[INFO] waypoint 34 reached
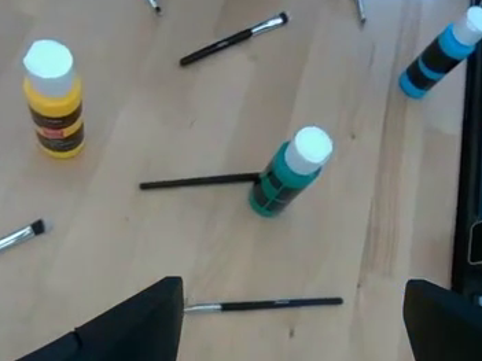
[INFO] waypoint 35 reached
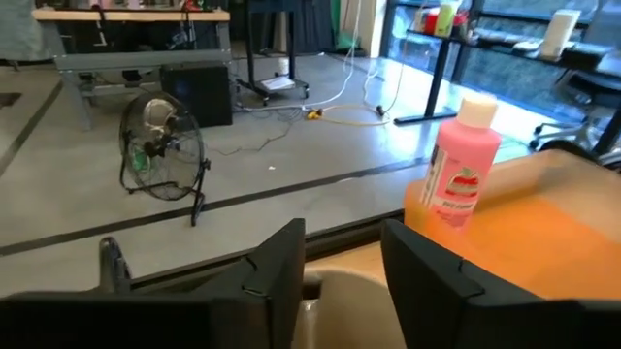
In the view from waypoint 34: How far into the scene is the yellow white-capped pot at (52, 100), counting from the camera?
271 millimetres.
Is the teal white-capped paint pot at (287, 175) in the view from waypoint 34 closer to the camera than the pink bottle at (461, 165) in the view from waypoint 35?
No.
